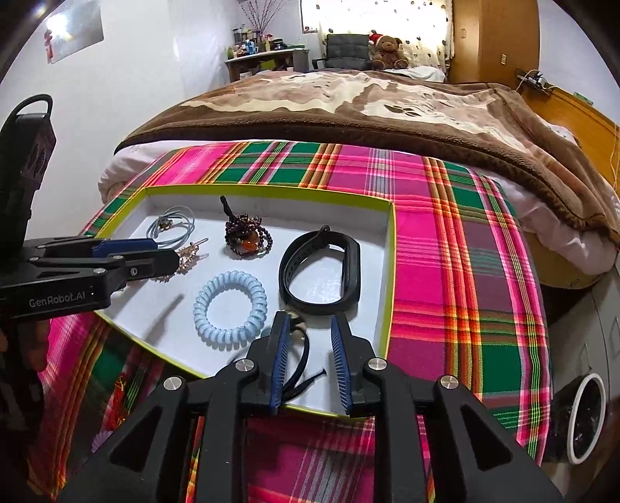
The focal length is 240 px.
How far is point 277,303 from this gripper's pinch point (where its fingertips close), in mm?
35

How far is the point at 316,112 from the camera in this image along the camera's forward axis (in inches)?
21.38

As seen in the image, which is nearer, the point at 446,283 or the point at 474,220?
the point at 446,283

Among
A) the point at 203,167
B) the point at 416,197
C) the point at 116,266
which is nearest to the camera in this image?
the point at 116,266

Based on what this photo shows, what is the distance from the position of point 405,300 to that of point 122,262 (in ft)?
0.584

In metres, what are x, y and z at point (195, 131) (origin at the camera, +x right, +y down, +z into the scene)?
(-0.283, -0.324, 0.488)

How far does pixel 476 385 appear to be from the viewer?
0.346 ft

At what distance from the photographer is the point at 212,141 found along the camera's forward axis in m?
0.482

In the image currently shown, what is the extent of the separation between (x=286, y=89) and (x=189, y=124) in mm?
524

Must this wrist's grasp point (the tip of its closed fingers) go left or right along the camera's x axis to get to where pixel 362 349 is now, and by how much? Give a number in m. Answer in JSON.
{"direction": "right", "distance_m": 0.020}

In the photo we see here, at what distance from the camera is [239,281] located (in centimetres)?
16.3

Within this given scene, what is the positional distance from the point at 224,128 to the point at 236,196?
1.239ft

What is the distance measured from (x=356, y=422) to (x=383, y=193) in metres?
0.205

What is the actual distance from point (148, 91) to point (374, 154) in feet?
5.696

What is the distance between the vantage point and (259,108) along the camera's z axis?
631 millimetres

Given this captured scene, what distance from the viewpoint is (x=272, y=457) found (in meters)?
0.095

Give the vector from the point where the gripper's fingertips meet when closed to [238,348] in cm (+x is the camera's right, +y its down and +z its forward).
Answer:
(-4.4, 1.8, 0.7)

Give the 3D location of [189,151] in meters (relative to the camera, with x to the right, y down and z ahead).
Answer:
(-0.207, -0.190, 0.349)

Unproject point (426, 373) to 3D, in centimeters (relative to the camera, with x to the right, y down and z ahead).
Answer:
(7.1, 6.8, 11.8)

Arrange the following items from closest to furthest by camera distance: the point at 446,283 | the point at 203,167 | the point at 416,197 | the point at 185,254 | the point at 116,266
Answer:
the point at 116,266 → the point at 446,283 → the point at 185,254 → the point at 416,197 → the point at 203,167

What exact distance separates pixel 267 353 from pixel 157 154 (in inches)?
24.79

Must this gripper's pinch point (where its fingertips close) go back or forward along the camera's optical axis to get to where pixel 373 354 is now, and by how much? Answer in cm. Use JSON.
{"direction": "back", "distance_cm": 4.5}

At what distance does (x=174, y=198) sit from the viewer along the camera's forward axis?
0.227m

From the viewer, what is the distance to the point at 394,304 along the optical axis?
0.493ft

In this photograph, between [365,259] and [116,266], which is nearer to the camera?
[116,266]

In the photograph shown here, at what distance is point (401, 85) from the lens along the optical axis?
989mm

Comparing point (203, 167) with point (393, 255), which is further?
point (203, 167)
